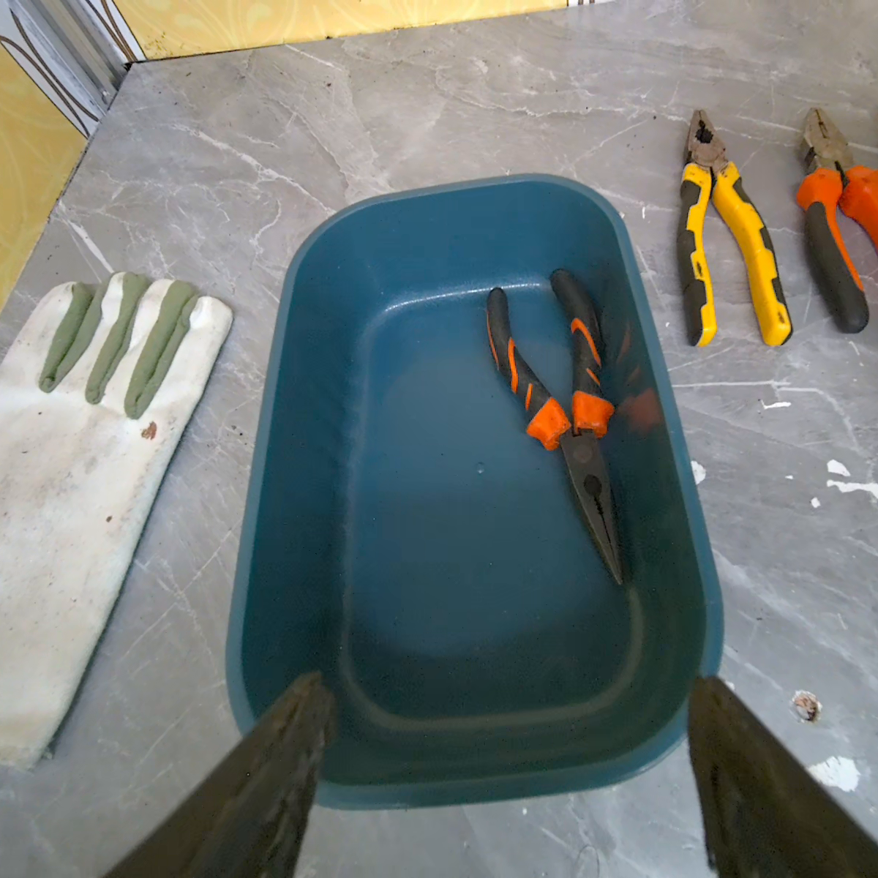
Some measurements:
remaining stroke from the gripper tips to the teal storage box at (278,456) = 0.111 meters
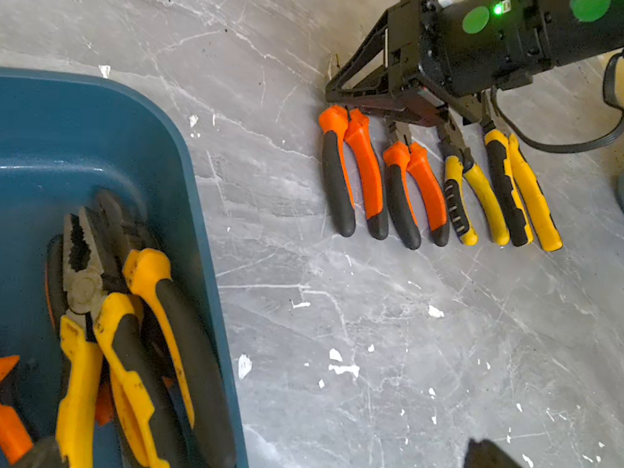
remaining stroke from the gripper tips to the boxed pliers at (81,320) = 0.091 meters
